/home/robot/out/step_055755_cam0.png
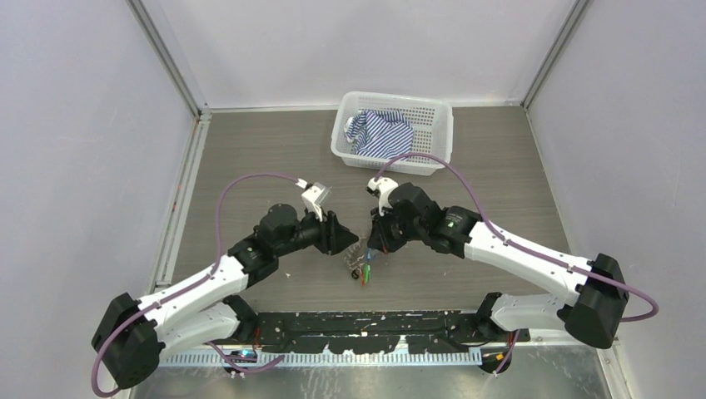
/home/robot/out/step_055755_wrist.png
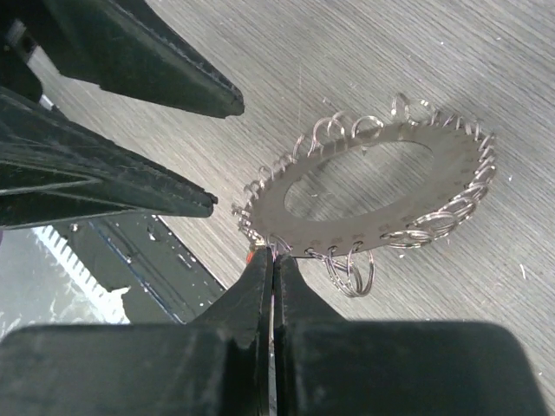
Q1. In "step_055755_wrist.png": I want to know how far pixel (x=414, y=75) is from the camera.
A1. 25.4 cm

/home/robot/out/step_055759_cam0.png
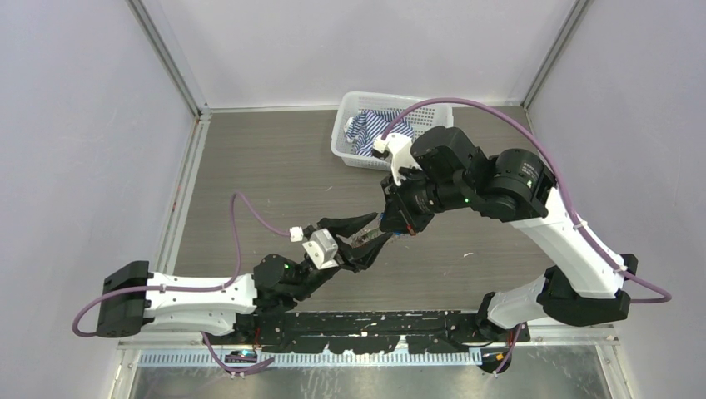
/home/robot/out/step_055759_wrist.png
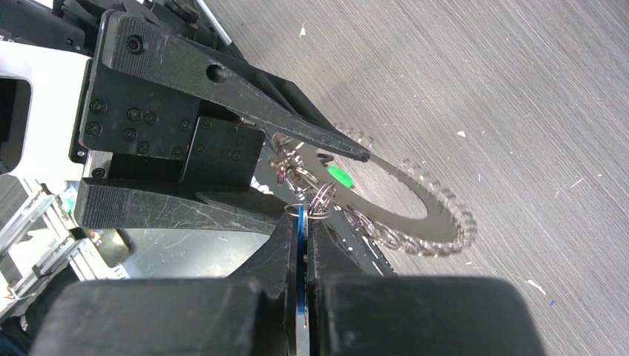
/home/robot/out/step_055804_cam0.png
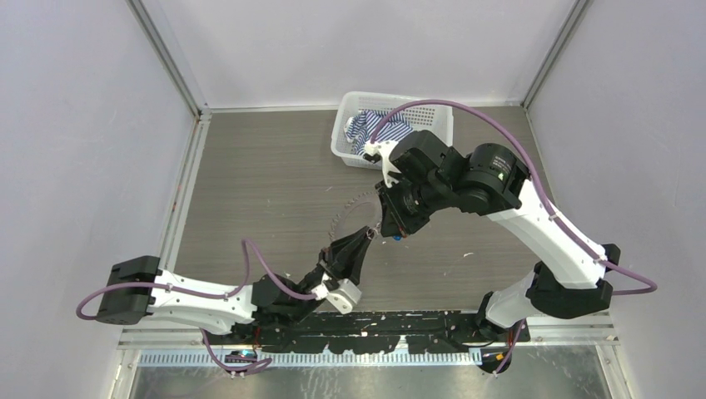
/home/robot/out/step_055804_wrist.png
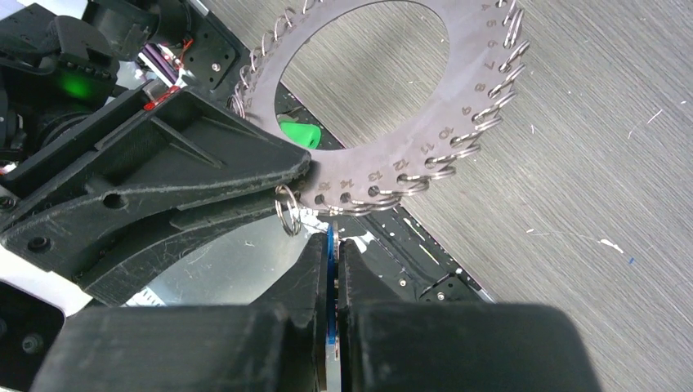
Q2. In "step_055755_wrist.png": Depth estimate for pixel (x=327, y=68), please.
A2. 27.5 cm

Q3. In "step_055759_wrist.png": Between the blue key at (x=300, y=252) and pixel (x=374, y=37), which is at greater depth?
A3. pixel (x=374, y=37)

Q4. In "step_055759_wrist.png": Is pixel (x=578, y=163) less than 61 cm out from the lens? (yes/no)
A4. yes

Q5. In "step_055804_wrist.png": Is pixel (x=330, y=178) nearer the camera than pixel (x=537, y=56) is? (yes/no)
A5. yes

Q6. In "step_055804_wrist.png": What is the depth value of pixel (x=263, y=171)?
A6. 14.4 cm

